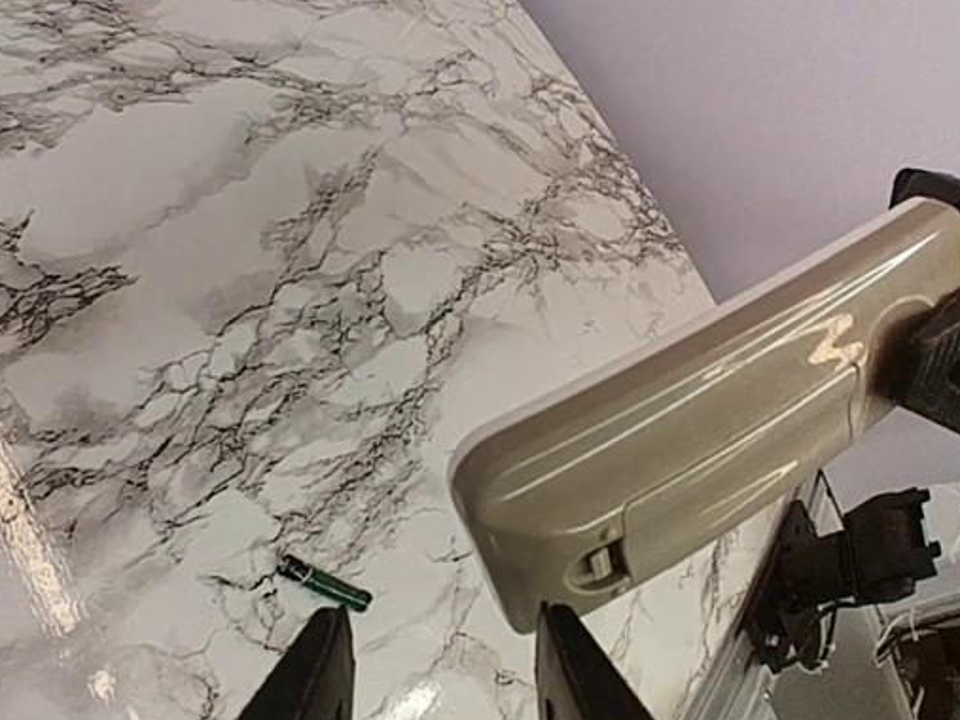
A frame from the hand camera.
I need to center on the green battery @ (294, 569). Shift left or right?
left

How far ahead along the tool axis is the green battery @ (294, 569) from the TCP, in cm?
11.5

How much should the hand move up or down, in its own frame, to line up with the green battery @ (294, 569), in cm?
down 11.2

